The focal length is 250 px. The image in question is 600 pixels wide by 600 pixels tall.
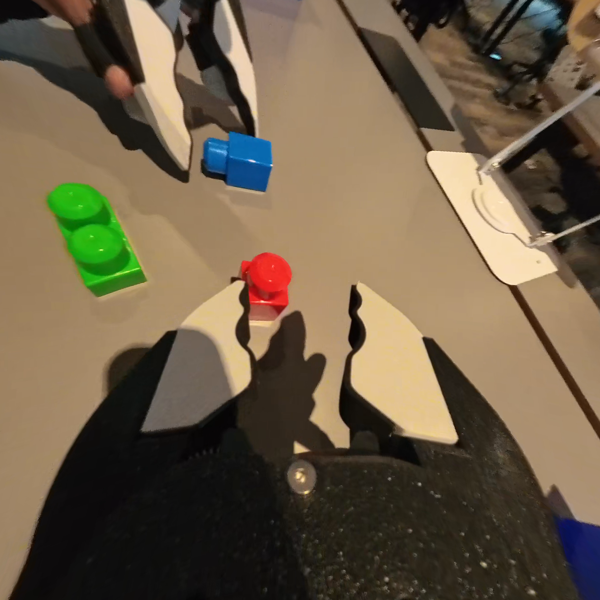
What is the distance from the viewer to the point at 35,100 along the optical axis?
205 mm

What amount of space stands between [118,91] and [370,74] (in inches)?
16.29

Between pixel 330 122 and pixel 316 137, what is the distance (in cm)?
4.2

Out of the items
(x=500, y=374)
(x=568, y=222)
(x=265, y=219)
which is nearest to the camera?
(x=265, y=219)

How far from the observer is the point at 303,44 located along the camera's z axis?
1.245ft

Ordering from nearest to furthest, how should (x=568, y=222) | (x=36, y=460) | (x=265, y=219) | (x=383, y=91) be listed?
(x=36, y=460), (x=265, y=219), (x=383, y=91), (x=568, y=222)

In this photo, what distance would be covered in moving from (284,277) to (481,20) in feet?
20.400

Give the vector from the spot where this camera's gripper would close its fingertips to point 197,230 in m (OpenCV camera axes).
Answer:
(-0.086, -0.048, 0.068)

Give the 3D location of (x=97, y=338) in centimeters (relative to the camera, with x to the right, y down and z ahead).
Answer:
(-12.9, 2.4, 16.0)

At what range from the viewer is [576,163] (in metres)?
1.259

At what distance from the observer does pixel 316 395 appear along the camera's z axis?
0.632 ft

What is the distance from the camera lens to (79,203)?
149mm

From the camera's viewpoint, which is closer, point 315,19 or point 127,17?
point 127,17

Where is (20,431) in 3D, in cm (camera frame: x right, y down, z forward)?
(-14.8, 7.0, 13.3)

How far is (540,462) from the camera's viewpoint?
9.40 inches

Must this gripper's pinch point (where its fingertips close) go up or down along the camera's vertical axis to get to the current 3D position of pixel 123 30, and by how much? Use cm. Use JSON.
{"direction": "up", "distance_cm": 15.0}

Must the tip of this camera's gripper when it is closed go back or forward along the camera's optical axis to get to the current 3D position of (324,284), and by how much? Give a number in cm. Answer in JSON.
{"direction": "forward", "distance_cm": 9.0}

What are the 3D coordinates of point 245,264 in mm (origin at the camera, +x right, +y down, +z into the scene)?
(-37, -24, 171)

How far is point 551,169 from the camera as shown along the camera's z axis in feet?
8.834

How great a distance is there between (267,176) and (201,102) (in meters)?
0.125

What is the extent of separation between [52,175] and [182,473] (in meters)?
0.248

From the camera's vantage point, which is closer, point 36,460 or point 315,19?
point 36,460

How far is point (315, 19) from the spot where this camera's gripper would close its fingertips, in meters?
0.540

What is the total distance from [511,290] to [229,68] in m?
0.402

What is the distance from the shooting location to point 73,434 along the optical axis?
14.0 cm

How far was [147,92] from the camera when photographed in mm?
168
